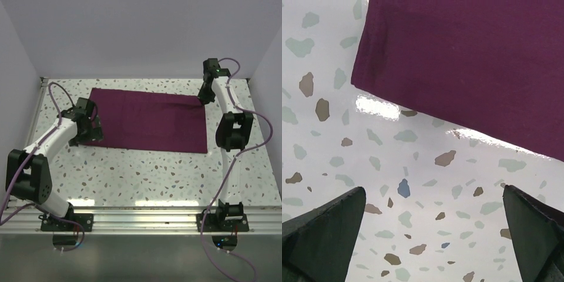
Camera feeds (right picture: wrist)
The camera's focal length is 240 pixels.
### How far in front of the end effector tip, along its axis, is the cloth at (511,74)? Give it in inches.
3.7 in more.

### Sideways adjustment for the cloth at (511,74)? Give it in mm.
My estimate is 60 mm right.

